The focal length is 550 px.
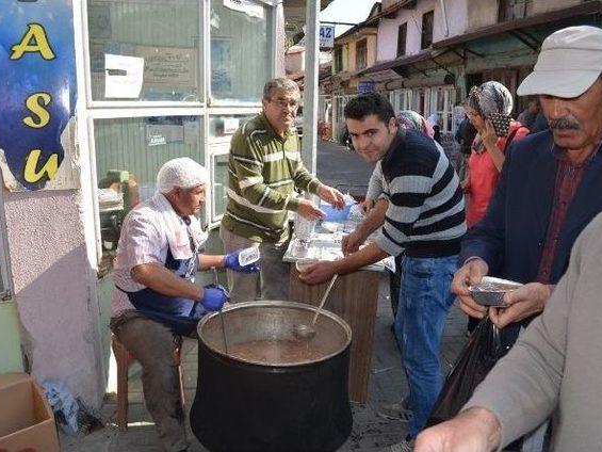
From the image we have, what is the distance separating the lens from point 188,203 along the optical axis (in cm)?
297

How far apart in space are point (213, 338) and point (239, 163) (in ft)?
4.99

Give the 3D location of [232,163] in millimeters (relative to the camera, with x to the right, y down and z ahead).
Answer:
(-485, -444, 3892)

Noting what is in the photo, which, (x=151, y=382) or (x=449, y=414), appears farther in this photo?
(x=151, y=382)

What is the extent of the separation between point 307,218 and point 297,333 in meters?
1.42

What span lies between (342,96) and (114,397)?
2861 centimetres

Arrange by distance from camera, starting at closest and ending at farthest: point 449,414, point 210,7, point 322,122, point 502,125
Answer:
point 449,414
point 502,125
point 210,7
point 322,122

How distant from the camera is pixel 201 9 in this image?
4.34 m

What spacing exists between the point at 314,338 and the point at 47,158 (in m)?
1.76

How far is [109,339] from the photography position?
11.8 ft

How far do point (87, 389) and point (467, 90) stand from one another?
13864 mm

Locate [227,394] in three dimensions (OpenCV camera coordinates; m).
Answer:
(-0.30, 0.68, 2.21)

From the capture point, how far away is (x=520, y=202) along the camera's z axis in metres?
2.11

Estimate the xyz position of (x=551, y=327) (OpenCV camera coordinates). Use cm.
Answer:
(64, 26, 140)

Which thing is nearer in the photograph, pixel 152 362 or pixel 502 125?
pixel 152 362

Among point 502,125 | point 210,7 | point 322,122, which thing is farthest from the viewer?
point 322,122

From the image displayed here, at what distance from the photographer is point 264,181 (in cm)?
398

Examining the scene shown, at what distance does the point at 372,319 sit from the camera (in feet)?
11.7

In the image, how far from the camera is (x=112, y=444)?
3.20 m

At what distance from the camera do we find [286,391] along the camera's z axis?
216cm

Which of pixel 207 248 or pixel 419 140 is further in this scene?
pixel 207 248

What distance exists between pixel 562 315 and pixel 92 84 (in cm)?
310

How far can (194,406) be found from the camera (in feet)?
8.05
